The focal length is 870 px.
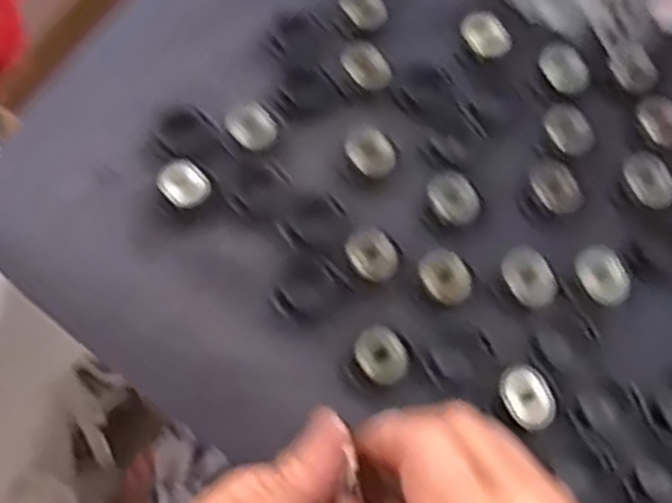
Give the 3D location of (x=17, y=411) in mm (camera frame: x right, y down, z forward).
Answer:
(-219, 111, 590)

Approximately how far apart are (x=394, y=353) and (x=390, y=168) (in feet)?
0.330

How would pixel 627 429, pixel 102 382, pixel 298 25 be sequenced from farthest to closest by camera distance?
1. pixel 102 382
2. pixel 298 25
3. pixel 627 429

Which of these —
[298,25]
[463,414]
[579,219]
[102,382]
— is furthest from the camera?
[102,382]

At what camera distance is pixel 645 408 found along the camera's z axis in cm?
39.4

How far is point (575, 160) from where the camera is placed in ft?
1.478

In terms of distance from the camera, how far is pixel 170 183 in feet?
1.421

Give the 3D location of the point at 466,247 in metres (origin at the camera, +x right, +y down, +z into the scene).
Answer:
(0.064, -0.002, 0.430)

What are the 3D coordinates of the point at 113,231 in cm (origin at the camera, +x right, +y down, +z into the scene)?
(-11.2, -1.0, 43.2)

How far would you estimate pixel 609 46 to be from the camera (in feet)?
1.533

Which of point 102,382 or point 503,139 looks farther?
point 102,382

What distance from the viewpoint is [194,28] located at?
499 millimetres

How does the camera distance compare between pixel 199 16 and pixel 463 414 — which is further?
pixel 199 16

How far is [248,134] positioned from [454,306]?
13.7cm

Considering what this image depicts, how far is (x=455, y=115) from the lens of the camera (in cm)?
46.7

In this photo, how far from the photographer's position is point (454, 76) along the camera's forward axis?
18.73 inches

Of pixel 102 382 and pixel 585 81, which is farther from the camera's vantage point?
pixel 102 382

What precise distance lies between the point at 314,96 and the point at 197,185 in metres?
0.085

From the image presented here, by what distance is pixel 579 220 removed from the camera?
1.427 ft

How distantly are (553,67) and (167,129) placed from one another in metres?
0.209

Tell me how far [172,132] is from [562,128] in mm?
201

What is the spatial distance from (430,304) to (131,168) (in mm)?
170

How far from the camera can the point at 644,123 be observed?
456 millimetres
